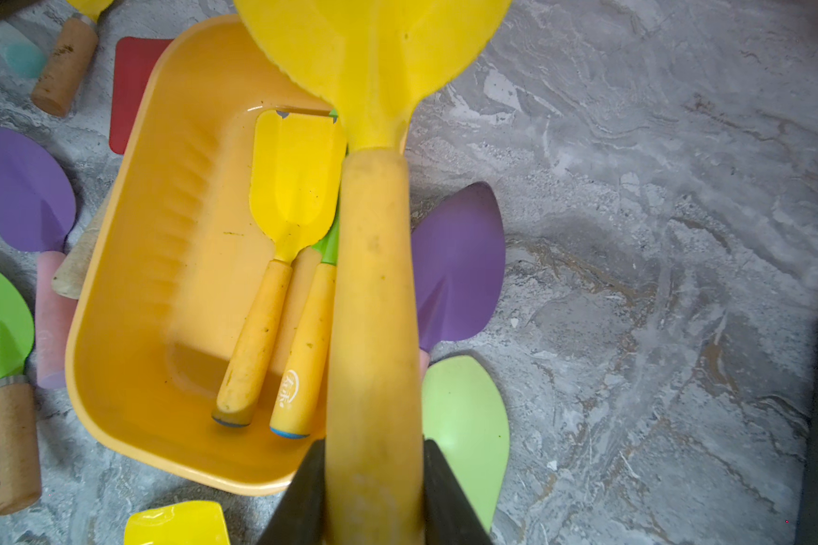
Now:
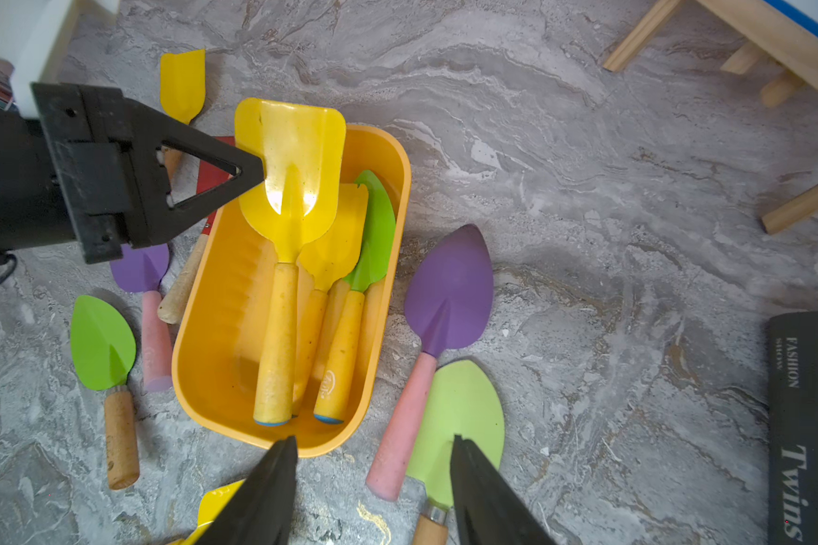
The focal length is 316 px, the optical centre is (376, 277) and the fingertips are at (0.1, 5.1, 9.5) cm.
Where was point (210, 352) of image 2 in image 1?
[127, 339]
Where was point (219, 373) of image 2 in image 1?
[142, 367]
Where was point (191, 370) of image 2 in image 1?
[94, 367]
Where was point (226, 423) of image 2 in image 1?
[145, 443]
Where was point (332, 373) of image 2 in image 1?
[294, 374]
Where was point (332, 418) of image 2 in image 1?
[293, 432]
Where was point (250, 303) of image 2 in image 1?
[188, 274]
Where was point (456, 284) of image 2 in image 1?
[458, 260]
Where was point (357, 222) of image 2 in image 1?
[331, 172]
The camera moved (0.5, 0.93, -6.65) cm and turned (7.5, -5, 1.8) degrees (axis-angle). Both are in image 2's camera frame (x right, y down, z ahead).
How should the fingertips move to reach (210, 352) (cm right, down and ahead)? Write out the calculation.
Match in image 1: (127, 339)
Lens distortion: small
Corrected for the turn = (127, 339) rotated by (-7.5, 5, -1.8) degrees = (164, 385)
Parallax in x = 164 − 210 = -46 px
Pixels from centre = 164 − 376 = -212 px
Depth = (focal length × move right − pixels from centre × move ahead) / parallax = (316 × 0.5 − (-212) × (-6.65)) / (-46) = (158 − 1409.8) / (-46) = -1251.8 / (-46) = 27.2 cm
Right of the camera ≈ -14.3 cm
Down from the camera ≈ 6.0 cm
From the fingertips = (right, down, depth) − fingertips = (-14.3, 6.0, 27.2) − (0.1, 5.1, 9.5) = (-14.4, 0.9, 17.7) cm
Would the fingertips close on that exact spot? no
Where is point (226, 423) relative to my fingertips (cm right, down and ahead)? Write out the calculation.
Match in image 1: (145, 443)
Lens distortion: small
Corrected for the turn = (145, 443) rotated by (-7.5, 5, -1.8) degrees = (174, 495)
Parallax in y = 495 − 423 = 72 px
Pixels from centre = 495 − 277 = 218 px
Depth = (focal length × move down − pixels from centre × move ahead) / parallax = (316 × 0.93 − 218 × (-6.65)) / 72 = (293.88 − (-1449.7)) / 72 = 1743.58 / 72 = 24.2 cm
Right of the camera ≈ -11.5 cm
Down from the camera ≈ 10.5 cm
From the fingertips = (right, down, depth) − fingertips = (-11.5, 10.5, 24.2) − (0.1, 5.1, 9.5) = (-11.6, 5.4, 14.7) cm
Would the fingertips close on that exact spot? no
